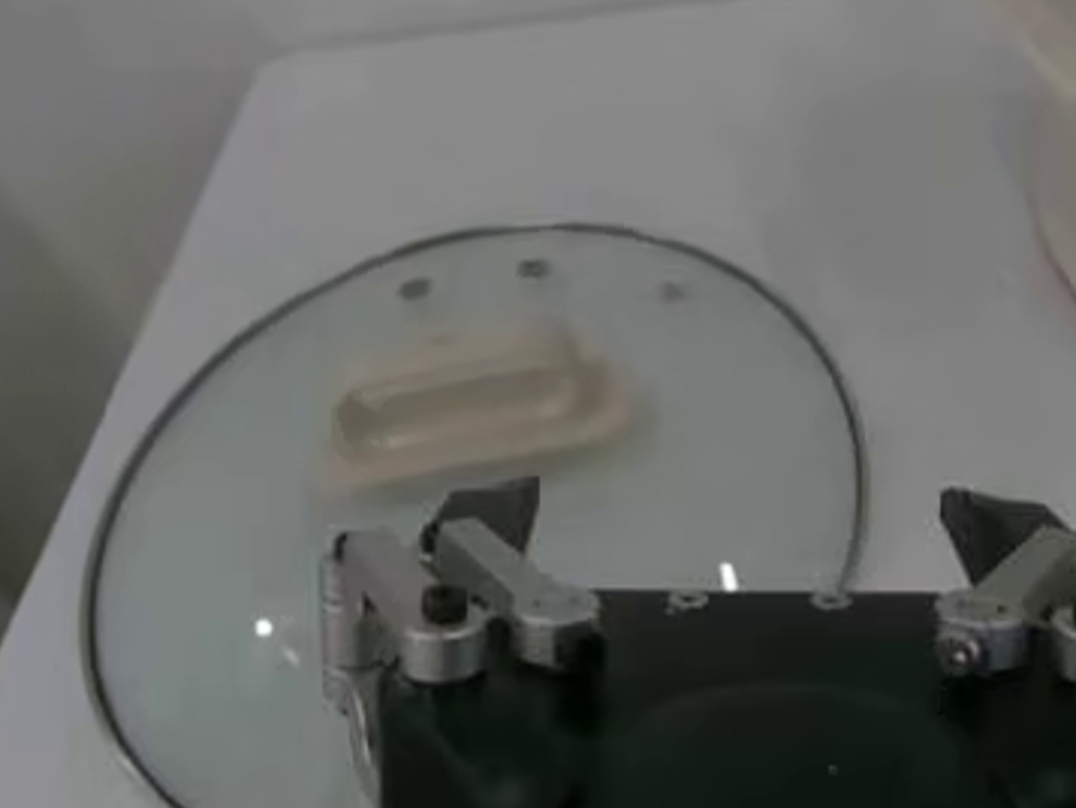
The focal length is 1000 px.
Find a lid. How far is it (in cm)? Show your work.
Location: (580, 357)
Edge pixels: (90, 663), (808, 329)
Size in the image = sqrt((808 - 90)^2 + (663 - 329)^2) = 792 px
Physical size: about 27.9 cm
Depth = focal length * physical size / size in the image = 1000 * 27.9 / 792 = 35.2 cm
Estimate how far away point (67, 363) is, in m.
0.74
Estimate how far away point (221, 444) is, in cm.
38.4
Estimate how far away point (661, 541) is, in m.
0.34
